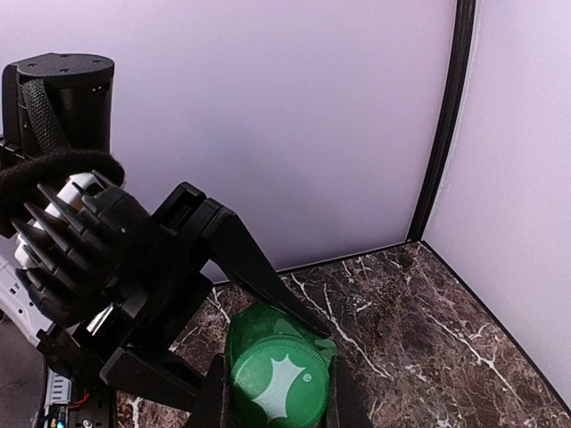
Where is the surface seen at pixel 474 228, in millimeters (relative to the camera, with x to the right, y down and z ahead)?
(433, 31, 577)

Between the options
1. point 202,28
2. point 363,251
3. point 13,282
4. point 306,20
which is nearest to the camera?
point 13,282

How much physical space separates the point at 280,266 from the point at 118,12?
1.881ft

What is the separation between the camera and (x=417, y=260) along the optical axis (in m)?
0.654

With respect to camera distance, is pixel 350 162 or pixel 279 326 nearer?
pixel 279 326

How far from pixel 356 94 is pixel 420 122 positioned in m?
0.186

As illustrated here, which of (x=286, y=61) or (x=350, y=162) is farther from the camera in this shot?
(x=350, y=162)

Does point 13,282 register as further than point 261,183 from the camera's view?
No

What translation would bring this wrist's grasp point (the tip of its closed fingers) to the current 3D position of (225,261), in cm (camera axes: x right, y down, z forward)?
(-2.3, -3.1, 4.0)

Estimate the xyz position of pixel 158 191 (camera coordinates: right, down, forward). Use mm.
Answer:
(-200, -40, 487)

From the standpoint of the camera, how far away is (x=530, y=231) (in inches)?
17.17

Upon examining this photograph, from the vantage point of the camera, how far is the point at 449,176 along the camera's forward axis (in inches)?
24.99

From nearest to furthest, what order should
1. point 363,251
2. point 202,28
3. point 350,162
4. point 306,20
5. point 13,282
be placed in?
point 13,282 < point 202,28 < point 306,20 < point 350,162 < point 363,251

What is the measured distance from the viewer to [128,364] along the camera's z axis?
0.360ft

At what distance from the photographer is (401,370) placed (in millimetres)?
429

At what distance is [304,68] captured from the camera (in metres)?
0.451

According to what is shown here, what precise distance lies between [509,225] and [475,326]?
0.694ft

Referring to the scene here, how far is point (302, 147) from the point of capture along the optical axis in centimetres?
53.1

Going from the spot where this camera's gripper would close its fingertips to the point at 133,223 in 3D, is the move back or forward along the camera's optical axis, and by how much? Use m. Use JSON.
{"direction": "back", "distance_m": 0.030}

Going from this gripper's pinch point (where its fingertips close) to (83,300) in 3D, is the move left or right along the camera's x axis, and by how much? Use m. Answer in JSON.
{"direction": "left", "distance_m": 0.042}

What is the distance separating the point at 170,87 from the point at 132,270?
36.4 cm

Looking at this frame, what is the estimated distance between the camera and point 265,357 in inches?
3.04

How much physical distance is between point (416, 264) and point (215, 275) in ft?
1.459

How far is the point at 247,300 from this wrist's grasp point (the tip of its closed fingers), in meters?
0.476

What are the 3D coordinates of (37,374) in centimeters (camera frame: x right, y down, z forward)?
(-41.1, 27.5, 36.1)

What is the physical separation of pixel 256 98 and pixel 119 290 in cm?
40.2

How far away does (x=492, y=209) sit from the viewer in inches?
20.58
